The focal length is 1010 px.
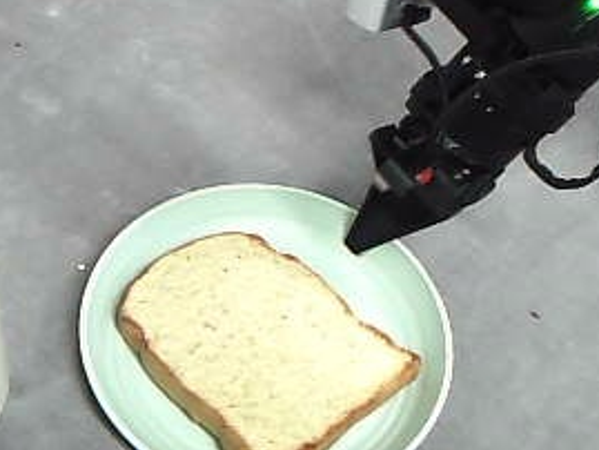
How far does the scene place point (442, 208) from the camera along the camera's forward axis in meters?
0.539

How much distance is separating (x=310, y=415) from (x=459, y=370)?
96mm

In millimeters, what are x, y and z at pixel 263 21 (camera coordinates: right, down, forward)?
(-25, -141, 716)

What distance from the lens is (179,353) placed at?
530 mm

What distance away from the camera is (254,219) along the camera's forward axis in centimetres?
59.2

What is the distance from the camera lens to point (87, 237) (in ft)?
1.906

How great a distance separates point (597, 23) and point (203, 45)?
312 mm

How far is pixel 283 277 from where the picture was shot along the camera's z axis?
57.0 cm

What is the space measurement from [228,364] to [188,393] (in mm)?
34

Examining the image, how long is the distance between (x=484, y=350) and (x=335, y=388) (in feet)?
0.317

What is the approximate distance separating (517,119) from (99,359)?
0.239m

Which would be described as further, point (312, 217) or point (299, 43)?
point (299, 43)

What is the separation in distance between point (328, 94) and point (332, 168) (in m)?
0.064

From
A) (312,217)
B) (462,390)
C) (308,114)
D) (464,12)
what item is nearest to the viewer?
(464,12)

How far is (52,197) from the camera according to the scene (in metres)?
0.596

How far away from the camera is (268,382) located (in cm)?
52.7

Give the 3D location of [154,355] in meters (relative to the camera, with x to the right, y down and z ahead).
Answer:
(-0.075, 0.068, 0.519)

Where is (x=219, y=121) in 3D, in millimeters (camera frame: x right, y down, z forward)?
(-51, -66, 653)

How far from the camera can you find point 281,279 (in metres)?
0.569

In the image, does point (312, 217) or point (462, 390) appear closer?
point (462, 390)

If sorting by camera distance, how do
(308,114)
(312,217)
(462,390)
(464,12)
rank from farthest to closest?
(308,114) > (312,217) > (462,390) > (464,12)

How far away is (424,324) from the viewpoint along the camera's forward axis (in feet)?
1.797
